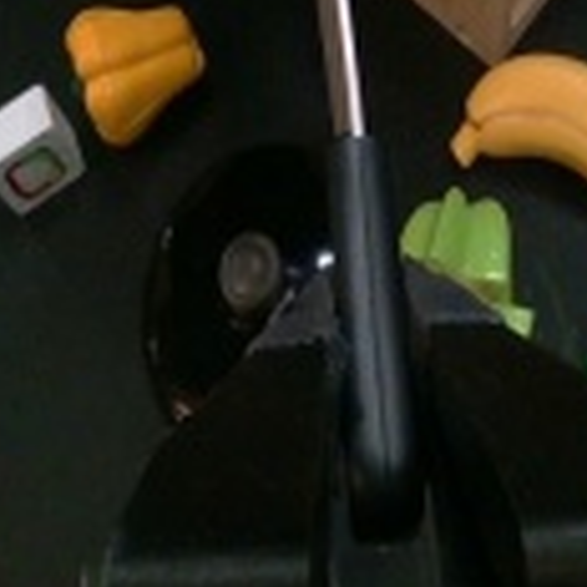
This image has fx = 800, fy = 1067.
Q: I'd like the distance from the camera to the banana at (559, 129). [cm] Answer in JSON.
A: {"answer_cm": 34.7}
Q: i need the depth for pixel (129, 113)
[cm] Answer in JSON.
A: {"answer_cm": 39.9}
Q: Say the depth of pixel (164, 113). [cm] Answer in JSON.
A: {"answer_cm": 43.4}
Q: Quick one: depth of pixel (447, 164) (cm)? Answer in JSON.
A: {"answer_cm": 38.6}
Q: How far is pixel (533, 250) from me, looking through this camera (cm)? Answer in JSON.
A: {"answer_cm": 36.0}
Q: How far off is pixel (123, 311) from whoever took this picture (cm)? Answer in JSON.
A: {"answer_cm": 40.1}
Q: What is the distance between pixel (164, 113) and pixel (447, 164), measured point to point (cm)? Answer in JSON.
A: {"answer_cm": 15.6}
